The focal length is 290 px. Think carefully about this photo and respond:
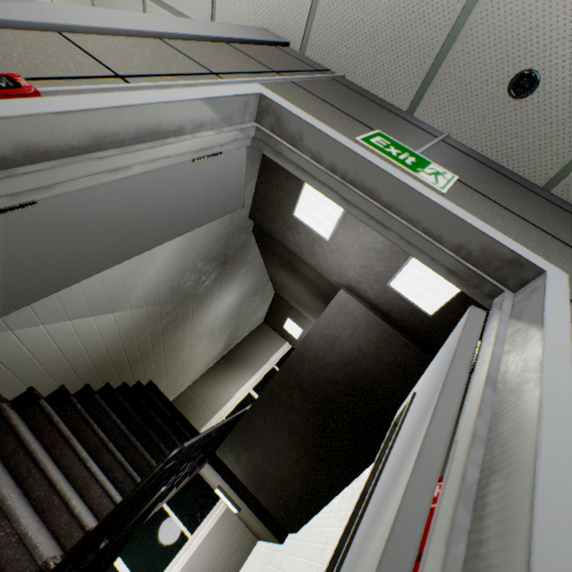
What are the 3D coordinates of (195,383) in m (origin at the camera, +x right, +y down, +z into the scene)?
(-2.05, 2.22, 6.48)

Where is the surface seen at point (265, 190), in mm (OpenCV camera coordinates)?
(-231, -1091, 3279)

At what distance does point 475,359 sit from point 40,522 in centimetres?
271

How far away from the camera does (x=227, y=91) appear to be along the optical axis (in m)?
1.23

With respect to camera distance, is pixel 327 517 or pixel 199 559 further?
pixel 199 559

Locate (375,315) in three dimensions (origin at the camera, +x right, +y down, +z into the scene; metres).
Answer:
(0.97, 0.31, 3.09)

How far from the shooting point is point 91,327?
2.70m

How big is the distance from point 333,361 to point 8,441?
2.88 m

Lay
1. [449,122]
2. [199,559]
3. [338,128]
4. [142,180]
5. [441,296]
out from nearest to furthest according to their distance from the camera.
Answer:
[142,180] < [338,128] < [449,122] < [441,296] < [199,559]

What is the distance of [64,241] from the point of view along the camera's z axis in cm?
104

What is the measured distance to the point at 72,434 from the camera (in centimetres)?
259

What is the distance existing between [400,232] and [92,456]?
3.23m

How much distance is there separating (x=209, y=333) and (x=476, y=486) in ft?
16.6

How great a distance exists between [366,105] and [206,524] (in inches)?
262

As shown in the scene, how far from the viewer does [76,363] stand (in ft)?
9.38

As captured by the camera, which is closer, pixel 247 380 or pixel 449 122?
pixel 449 122

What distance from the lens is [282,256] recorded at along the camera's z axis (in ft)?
12.9

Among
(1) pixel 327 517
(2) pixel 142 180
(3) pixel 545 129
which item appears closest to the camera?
(2) pixel 142 180

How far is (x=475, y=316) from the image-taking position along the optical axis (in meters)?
1.16

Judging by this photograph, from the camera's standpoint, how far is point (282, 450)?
373 centimetres

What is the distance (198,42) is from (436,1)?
142 cm

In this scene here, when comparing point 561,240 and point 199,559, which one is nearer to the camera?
point 561,240

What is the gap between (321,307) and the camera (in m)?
4.74
